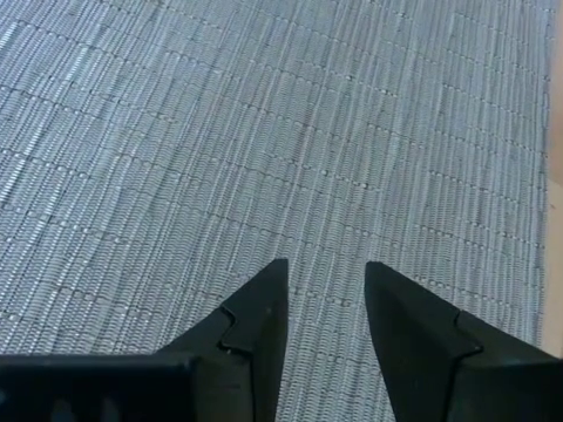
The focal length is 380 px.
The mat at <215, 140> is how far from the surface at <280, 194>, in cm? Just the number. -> 4.5
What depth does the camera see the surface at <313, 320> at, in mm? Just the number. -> 186
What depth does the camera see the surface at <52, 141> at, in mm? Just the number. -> 186
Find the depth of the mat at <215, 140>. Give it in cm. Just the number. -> 20.2
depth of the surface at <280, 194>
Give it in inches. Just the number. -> 8.0
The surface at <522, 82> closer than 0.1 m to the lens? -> No.
